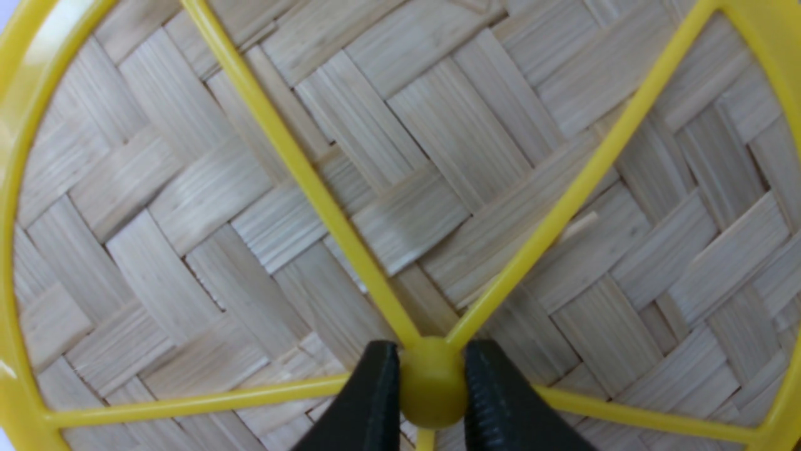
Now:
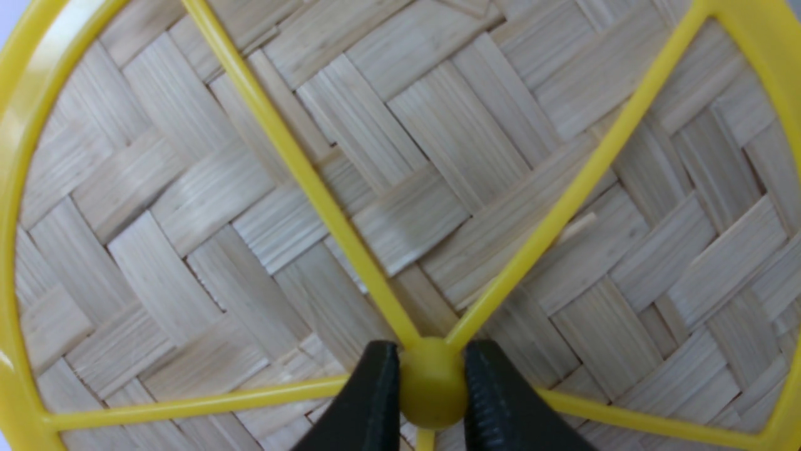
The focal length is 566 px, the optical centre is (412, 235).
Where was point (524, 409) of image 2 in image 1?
on the gripper
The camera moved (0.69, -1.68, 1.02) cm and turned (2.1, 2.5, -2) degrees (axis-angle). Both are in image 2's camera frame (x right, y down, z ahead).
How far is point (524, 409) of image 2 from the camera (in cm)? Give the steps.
Same point in image 1: it moves with the camera, so can't triangulate
Depth by eye: about 8.6 cm
